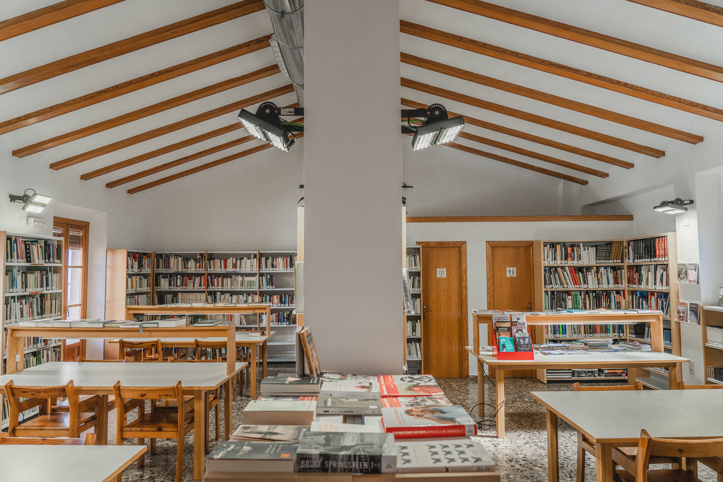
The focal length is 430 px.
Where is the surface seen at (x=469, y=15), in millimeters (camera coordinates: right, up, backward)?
(1038, 2168, -4121)

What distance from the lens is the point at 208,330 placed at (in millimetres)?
3625

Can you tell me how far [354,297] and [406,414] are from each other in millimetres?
957

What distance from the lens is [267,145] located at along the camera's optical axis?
8.48m

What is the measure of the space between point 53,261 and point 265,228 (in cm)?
363

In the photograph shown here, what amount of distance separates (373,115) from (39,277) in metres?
4.75

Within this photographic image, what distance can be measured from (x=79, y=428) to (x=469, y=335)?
5.28m

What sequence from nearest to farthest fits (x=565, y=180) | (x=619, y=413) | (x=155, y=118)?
1. (x=619, y=413)
2. (x=155, y=118)
3. (x=565, y=180)

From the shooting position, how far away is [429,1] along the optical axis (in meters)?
4.09

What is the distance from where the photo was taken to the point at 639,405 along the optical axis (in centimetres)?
265

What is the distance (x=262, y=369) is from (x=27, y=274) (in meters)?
3.51

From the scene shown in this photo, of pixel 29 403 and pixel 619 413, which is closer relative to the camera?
pixel 619 413

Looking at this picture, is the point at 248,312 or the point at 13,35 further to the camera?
the point at 248,312

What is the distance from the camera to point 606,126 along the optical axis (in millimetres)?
5453

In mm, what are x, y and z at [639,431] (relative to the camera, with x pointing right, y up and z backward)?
(1451, -992, -2230)

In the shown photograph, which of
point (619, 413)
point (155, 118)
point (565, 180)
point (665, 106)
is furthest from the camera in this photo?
point (565, 180)

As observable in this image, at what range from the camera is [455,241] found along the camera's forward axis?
22.8 ft

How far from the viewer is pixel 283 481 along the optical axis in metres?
1.37

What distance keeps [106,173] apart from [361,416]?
254 inches

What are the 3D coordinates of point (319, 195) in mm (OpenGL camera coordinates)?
(-268, 289, -2713)

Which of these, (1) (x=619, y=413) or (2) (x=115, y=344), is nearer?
(1) (x=619, y=413)

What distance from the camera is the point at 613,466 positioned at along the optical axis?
2.40 m

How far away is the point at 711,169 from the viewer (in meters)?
4.95
